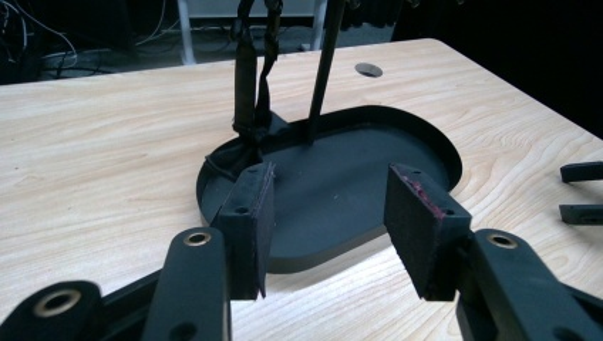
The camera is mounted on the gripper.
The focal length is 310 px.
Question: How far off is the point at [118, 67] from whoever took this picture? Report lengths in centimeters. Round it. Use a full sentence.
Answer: The range from the camera to the point at [118, 67] is 157 centimeters.

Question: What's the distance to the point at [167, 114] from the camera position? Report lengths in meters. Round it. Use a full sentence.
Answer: From where the picture was taken, the point at [167, 114] is about 0.38 meters away.

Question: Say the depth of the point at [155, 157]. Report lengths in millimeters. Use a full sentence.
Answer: The point at [155, 157] is at a depth of 331 millimeters.

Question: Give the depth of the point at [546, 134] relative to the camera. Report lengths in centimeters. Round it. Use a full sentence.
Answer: Along the camera's viewing axis, the point at [546, 134] is 47 centimeters out.

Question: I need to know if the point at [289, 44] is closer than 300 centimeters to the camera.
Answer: yes

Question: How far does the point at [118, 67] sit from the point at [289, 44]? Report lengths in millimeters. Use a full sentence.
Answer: Between the point at [289, 44] and the point at [118, 67], the distance is 991 millimeters.

